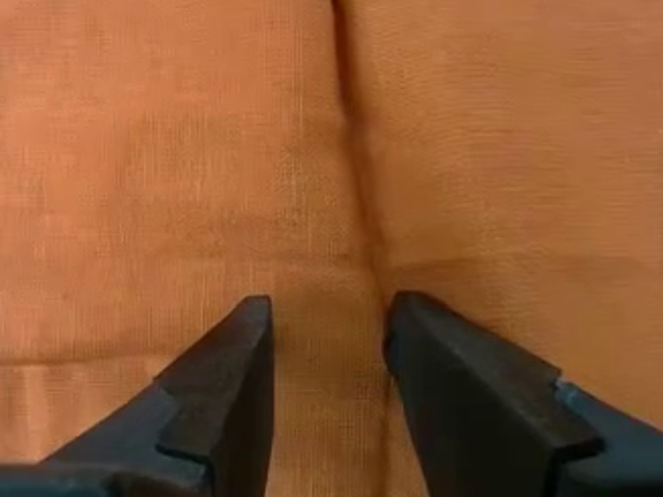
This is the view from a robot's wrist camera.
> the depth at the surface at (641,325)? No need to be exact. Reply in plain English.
It's roughly 11 cm from the lens.
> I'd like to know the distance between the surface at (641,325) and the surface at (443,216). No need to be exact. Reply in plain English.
Somewhere around 3 cm.
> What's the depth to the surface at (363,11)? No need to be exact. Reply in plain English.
About 11 cm from the camera.
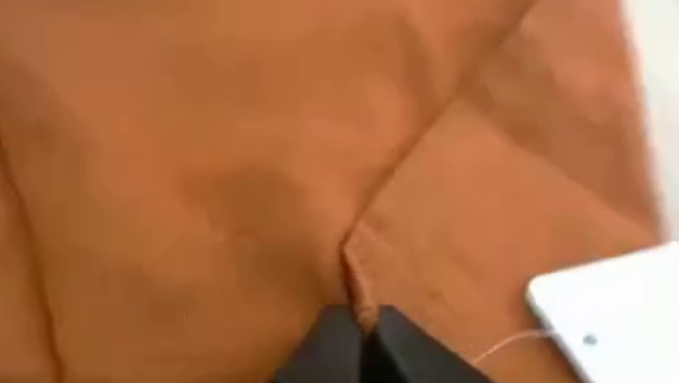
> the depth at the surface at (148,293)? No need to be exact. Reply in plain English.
It's roughly 12 cm from the lens.
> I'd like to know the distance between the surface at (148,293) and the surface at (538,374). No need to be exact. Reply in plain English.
Somewhere around 8 cm.
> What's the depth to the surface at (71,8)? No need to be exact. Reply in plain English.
About 15 cm from the camera.
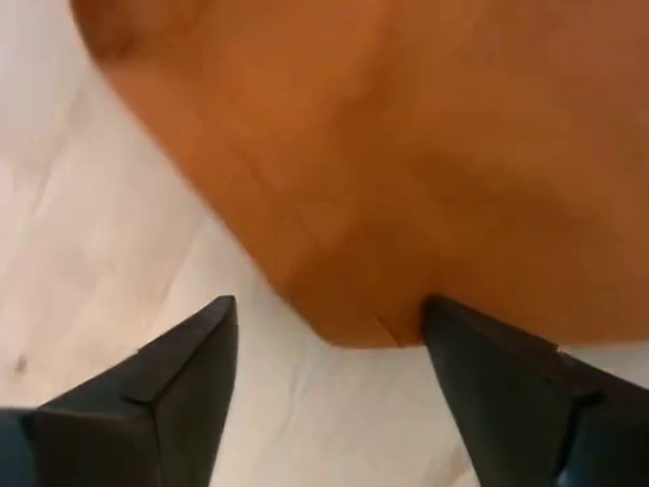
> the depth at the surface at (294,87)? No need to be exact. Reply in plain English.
It's roughly 10 cm from the lens.
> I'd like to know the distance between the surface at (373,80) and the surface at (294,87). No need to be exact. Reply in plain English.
Somewhere around 2 cm.
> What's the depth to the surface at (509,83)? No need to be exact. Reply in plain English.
About 9 cm from the camera.
